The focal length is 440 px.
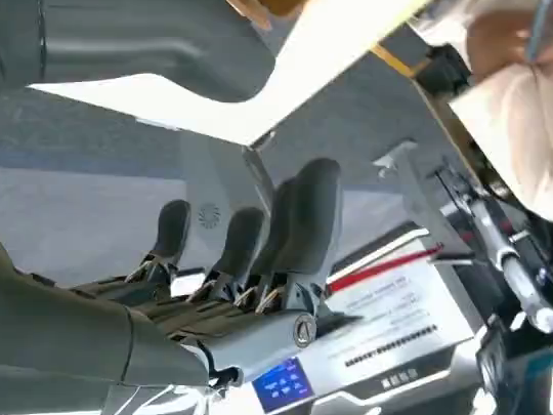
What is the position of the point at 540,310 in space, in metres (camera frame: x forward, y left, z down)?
(1.719, -1.028, 0.404)

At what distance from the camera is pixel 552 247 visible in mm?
1748

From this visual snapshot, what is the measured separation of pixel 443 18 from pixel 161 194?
5.822 feet

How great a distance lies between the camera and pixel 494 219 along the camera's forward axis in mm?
1857

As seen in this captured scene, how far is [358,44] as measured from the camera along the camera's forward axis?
0.530m

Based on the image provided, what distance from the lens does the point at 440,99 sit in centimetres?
253.7

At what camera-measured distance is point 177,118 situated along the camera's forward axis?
0.479 m

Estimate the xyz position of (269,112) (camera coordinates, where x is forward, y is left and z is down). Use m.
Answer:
(0.566, 0.009, -0.120)

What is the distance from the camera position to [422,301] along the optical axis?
6694mm

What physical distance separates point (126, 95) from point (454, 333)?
6.935 metres

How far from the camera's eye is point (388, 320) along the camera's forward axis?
6.834 metres

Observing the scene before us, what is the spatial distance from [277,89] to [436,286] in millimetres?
6689

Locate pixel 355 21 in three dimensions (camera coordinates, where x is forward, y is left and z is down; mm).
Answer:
(484, -85, -201)

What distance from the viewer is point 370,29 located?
511 mm

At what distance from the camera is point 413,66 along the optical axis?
247.2 cm

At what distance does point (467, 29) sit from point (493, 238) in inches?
49.83

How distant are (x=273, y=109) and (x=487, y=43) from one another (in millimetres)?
408
